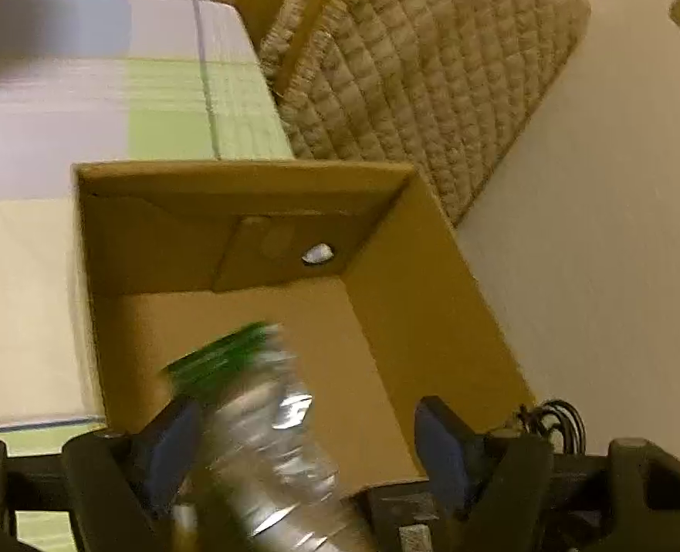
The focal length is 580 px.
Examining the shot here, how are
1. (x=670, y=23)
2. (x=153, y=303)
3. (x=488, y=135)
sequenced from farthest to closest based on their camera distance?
1. (x=488, y=135)
2. (x=670, y=23)
3. (x=153, y=303)

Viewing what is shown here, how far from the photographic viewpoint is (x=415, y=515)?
0.28 m

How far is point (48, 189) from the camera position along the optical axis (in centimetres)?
38.7

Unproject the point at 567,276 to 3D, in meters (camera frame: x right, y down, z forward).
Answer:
(0.335, 0.002, 0.802)

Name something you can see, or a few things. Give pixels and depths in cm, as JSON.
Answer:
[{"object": "cardboard box", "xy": [427, 272], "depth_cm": 36.1}]

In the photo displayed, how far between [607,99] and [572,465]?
0.76 m

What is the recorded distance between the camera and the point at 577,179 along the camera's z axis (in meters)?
0.78

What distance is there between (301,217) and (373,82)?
0.38 meters

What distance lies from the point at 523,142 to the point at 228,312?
2.096ft

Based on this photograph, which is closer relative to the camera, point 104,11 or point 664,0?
point 104,11

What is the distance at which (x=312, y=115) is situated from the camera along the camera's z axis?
0.68 metres

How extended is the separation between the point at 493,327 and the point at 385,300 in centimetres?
10.7

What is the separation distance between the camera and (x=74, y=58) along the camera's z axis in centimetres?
46.6

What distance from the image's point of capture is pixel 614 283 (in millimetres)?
728

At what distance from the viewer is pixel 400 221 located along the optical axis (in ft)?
1.24

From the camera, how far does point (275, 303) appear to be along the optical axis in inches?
16.36

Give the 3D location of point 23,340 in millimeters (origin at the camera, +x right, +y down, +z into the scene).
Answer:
(-199, 41, 324)

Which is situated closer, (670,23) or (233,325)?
(233,325)
